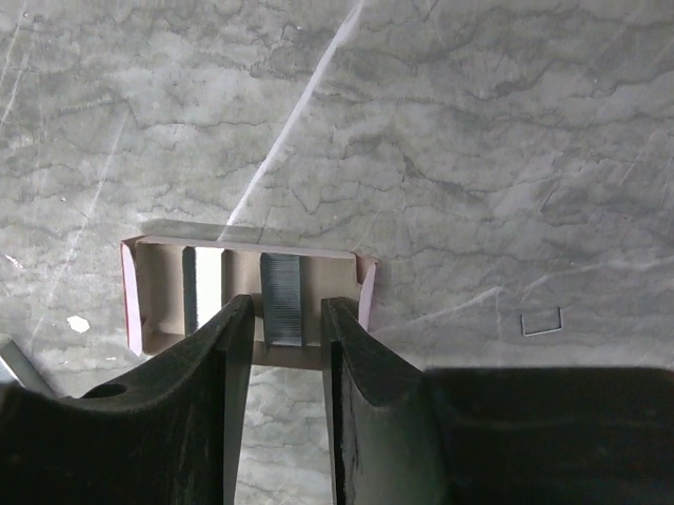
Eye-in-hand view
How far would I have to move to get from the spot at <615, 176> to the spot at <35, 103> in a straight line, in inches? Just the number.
6.8
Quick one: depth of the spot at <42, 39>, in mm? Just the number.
123
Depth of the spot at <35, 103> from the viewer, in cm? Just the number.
12.9
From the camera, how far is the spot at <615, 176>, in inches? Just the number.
5.4
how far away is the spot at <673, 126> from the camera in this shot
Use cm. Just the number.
13.3
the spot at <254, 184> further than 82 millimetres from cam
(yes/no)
yes
